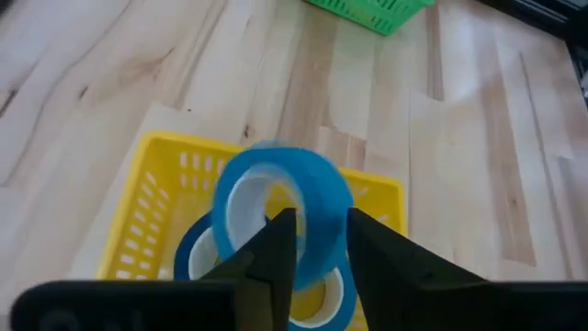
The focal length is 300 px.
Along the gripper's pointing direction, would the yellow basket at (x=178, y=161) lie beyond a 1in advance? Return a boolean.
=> true
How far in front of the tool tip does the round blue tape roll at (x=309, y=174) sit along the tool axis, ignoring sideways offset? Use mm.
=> 15mm
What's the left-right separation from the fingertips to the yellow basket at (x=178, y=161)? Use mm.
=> left 77mm
